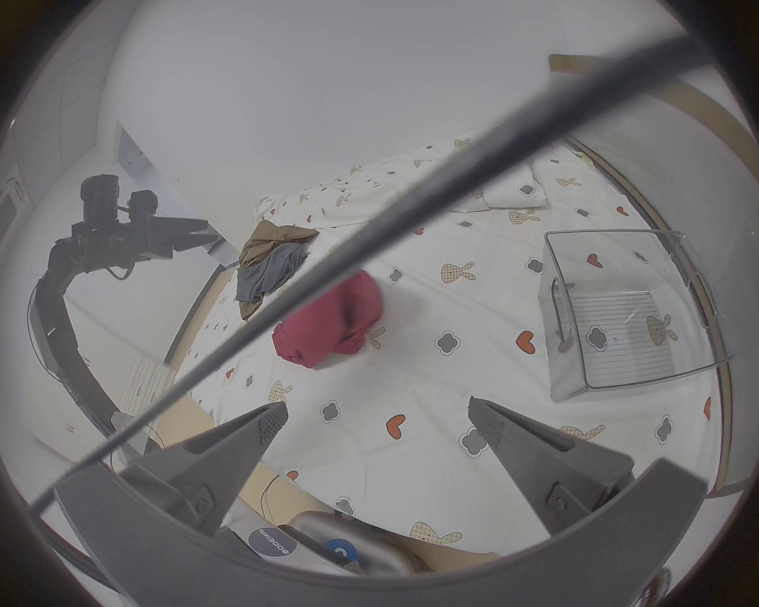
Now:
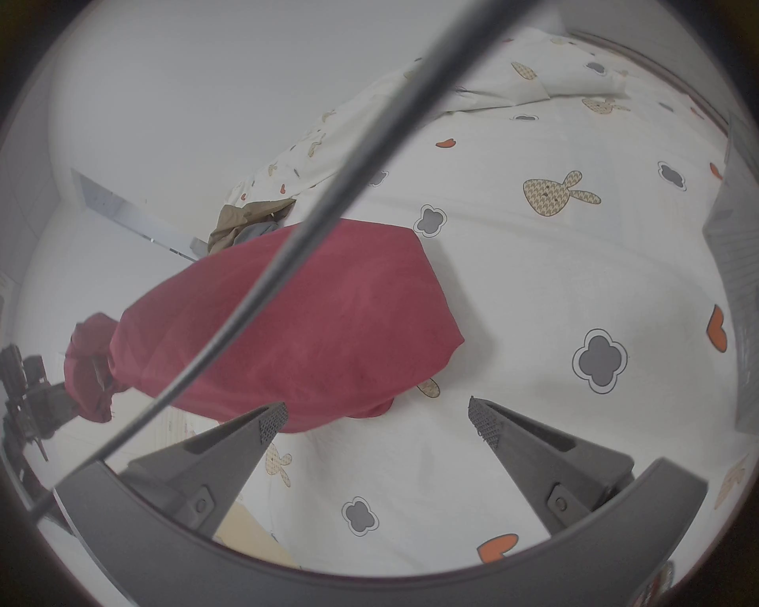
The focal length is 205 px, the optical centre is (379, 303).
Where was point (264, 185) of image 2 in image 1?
[294, 209]
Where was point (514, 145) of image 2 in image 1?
[450, 242]
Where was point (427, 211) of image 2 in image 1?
[395, 270]
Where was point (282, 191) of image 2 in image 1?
[308, 220]
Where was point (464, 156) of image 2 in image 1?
[424, 243]
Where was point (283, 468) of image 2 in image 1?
[284, 395]
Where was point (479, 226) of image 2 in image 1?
[415, 283]
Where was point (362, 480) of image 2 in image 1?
[336, 390]
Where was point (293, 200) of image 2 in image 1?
[317, 232]
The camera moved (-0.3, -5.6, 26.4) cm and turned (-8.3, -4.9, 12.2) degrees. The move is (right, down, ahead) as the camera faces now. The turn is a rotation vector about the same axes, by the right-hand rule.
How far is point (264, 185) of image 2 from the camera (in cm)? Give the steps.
Same point in image 1: (294, 209)
Lens distortion: too large to triangulate
Depth by eye ≈ 79.0 cm
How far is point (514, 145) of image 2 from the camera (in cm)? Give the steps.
Same point in image 1: (450, 242)
Lens distortion: too large to triangulate
Depth by eye ≈ 20.8 cm
